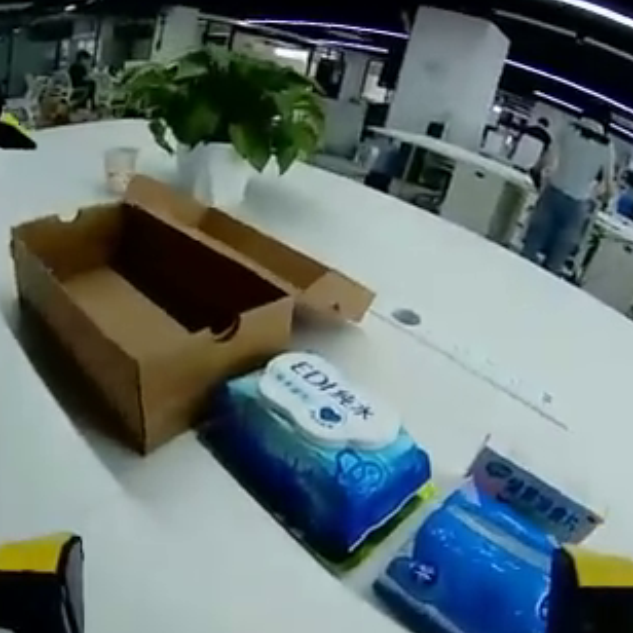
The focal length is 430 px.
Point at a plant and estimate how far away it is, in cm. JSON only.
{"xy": [218, 95], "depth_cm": 62.1}
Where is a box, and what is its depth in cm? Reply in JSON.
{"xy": [159, 307], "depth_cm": 46.0}
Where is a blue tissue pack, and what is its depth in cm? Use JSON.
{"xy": [319, 449], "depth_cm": 26.5}
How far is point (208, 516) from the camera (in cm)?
27.3
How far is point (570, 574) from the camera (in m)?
0.082
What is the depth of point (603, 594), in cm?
6.9
